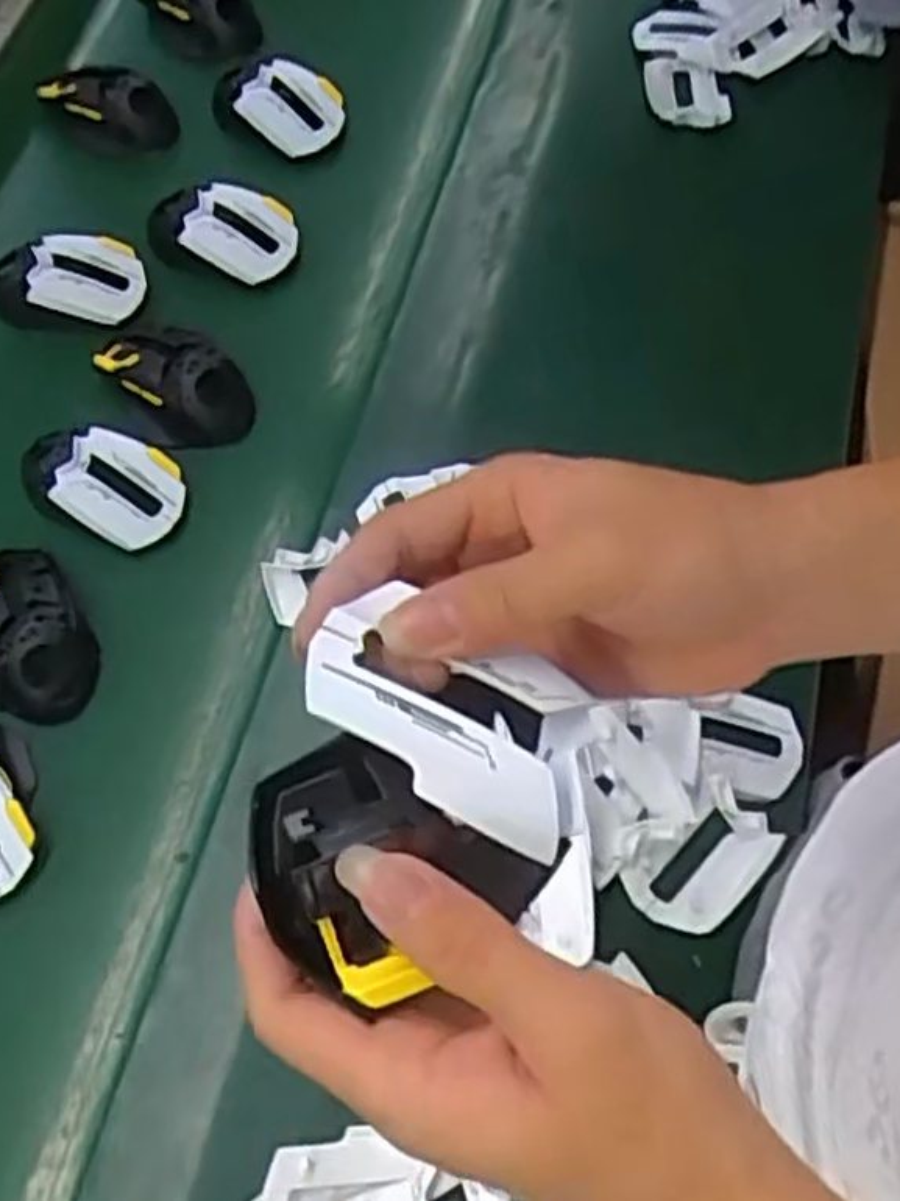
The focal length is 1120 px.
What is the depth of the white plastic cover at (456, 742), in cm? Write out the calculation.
Opposite edges: (304, 674), (567, 825)
Physical span ~ 8.0 cm
Span in the image = sqrt((567 - 304)**2 + (825 - 674)**2) = 303 px
Depth = focal length * physical span / span in the image = 1120 * 8.0 / 303 = 29.6 cm
